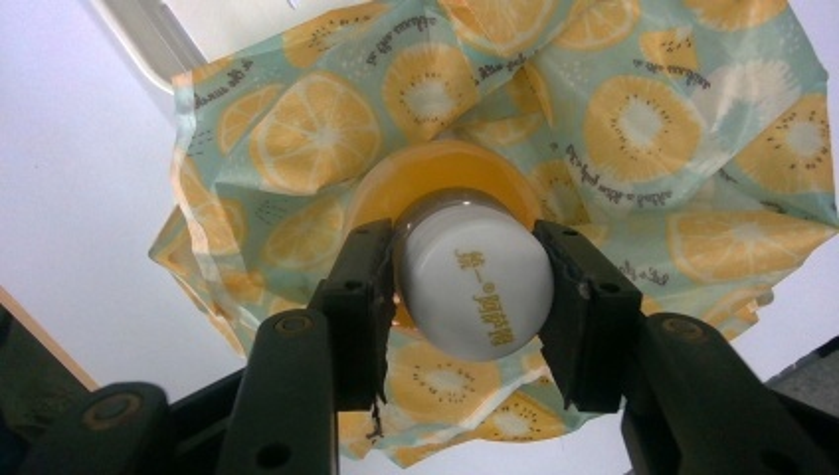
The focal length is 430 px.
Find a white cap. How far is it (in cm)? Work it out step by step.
Location: (475, 278)
Edges: (441, 211), (511, 351)
Size in the image = sqrt((511 - 441)^2 + (351 - 211)^2) = 157 px
Physical size ≈ 3.3 cm
Distance = focal length * physical size / size in the image = 430 * 3.3 / 157 = 9.0 cm
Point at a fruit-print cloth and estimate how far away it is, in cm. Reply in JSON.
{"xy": [646, 101], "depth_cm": 17.8}
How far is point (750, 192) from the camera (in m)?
0.175
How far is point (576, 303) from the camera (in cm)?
8.0
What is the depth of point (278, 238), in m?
0.217
